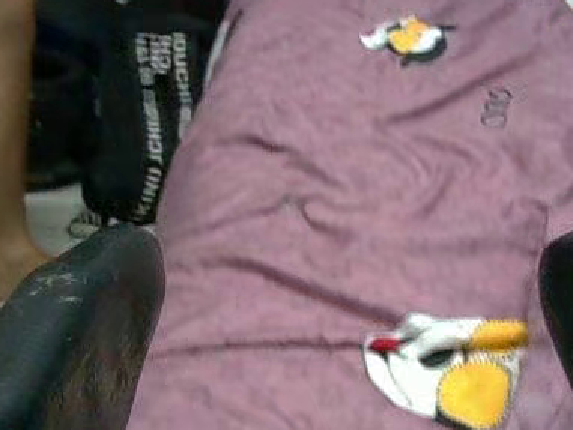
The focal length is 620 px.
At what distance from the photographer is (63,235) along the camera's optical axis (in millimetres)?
1084

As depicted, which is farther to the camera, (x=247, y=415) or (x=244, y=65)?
(x=244, y=65)

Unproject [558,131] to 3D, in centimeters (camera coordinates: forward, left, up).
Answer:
(49.9, -22.8, 7.0)

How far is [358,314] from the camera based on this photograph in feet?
1.141

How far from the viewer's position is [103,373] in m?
0.075

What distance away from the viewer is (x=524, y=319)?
33.3 centimetres

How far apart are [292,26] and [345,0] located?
4.12 inches

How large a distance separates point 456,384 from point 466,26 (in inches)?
20.51

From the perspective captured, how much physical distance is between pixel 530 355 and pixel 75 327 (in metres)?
0.220

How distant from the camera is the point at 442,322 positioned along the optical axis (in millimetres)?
334

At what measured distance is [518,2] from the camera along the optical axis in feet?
2.542

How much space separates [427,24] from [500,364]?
1.674ft

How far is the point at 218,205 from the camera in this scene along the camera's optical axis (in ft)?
1.523

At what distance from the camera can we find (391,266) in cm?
37.8

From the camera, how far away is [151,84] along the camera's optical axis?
41.78 inches

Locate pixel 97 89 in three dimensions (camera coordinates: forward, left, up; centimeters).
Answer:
(111.2, 33.9, 22.5)

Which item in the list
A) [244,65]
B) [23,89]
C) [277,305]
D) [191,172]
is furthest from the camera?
[23,89]

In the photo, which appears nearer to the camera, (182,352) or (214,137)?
(182,352)

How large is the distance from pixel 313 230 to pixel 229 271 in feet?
0.215

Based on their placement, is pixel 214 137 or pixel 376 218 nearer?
pixel 376 218

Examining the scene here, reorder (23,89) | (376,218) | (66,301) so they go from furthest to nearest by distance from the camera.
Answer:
(23,89), (376,218), (66,301)

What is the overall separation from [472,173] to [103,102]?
2.649 ft

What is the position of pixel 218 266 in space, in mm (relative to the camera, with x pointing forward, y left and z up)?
(396, 43, -34)
